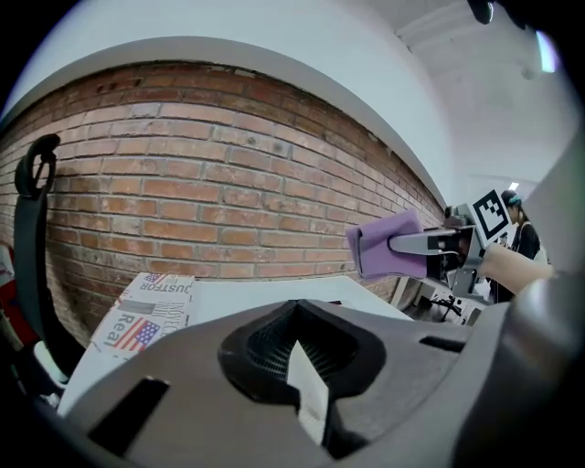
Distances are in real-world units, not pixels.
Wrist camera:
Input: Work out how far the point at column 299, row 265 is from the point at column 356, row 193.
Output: about 40.7cm
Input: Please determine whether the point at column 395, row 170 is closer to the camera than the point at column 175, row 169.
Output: no
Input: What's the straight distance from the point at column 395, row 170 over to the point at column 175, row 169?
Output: about 104.2cm
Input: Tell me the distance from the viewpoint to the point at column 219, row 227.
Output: about 38.1cm
